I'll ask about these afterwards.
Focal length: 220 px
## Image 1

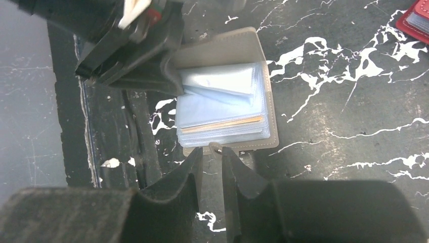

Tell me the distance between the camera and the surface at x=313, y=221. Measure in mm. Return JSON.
{"result_mm": 30}

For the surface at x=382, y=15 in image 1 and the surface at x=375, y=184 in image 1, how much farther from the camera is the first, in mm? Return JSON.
{"result_mm": 169}

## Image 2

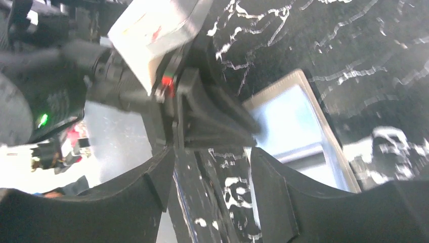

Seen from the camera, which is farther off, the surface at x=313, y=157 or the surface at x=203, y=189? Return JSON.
{"result": "surface at x=203, y=189"}

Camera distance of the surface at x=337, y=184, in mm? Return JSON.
{"result_mm": 198}

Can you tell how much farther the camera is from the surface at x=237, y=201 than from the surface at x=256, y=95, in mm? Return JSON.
{"result_mm": 38}

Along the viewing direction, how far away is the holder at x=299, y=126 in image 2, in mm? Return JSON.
{"result_mm": 219}

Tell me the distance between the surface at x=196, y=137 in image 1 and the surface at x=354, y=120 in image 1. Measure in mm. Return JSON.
{"result_mm": 152}

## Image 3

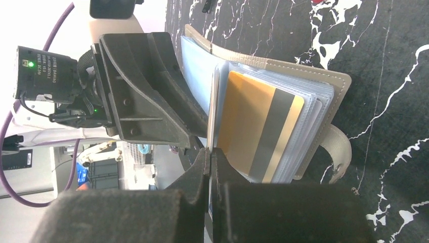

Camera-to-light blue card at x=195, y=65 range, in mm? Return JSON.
{"result_mm": 182}

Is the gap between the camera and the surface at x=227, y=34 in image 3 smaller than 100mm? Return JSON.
{"result": false}

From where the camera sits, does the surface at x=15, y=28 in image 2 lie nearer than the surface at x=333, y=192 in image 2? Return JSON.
{"result": false}

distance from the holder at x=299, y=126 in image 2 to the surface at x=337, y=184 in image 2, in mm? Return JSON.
{"result_mm": 63}

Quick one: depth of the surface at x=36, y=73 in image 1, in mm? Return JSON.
{"result_mm": 356}

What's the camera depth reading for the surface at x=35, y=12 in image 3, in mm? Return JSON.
{"result_mm": 567}

